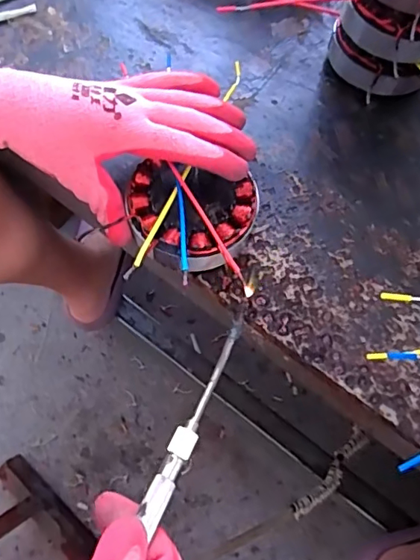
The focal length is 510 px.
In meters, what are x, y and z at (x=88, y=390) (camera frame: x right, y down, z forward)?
(-0.205, 0.179, 0.866)

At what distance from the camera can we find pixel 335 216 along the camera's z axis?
0.368m

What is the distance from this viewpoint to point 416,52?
13.91 inches

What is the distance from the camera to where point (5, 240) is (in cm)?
46.0

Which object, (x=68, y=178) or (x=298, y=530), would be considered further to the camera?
(x=298, y=530)

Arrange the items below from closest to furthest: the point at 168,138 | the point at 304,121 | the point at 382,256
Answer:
the point at 168,138 < the point at 382,256 < the point at 304,121

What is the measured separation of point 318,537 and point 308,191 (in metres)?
0.621

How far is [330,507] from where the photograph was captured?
0.827 meters

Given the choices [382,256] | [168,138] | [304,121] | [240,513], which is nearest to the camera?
[168,138]

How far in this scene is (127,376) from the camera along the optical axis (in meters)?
0.879

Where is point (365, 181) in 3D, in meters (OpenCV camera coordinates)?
(0.117, -0.076, 0.380)

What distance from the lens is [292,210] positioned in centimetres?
36.8

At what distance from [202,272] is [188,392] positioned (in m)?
0.555

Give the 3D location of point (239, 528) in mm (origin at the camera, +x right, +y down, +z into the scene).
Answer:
(42, 357, 796)

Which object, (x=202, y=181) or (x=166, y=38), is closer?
(x=202, y=181)

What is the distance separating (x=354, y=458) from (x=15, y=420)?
0.553 meters

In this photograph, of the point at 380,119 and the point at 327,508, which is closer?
the point at 380,119

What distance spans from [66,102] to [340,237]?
8.11 inches

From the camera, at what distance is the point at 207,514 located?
31.54 inches

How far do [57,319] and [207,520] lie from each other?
0.403 metres

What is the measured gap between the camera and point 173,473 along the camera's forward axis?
0.882 feet

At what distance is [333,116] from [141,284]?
0.575 meters

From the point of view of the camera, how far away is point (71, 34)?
16.20 inches
